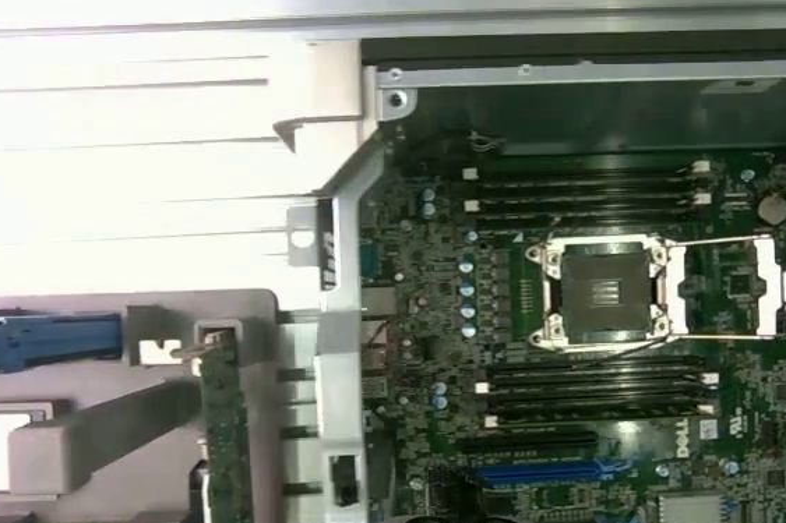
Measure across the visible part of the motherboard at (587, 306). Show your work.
Real size: about 24.0 cm
Endpoints: (587, 156), (587, 519)
Size in pixels = 519 - 156 = 363 px
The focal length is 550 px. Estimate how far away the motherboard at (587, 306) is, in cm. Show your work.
Distance = focal length * real size / size in pixels = 550 * 24.0 / 363 = 36.4 cm
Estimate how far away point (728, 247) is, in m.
0.362
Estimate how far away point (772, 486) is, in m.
0.368
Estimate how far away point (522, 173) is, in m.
0.356
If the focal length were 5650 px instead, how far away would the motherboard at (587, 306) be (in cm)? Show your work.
Distance = focal length * real size / size in pixels = 5650 * 24.0 / 363 = 373.6 cm
